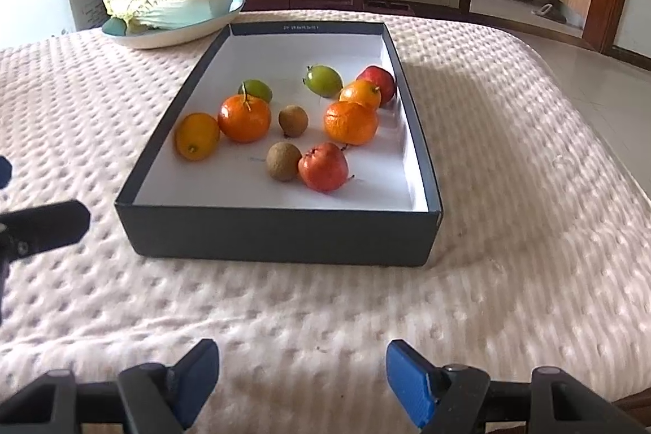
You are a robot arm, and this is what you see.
**Question:** To reach the quilted beige cover at [555, 264], which vertical direction in the picture must the red fruit at [322, 164] travel?
**Answer:** Down

**Question:** From the viewpoint of the camera, is the quilted beige cover at [555, 264] to the right or left of the red fruit at [322, 164]?
**Answer:** Right

**Question:** Is the red fruit at [322, 164] skinnier than 2 cm? Reply YES or NO.
**Answer:** NO

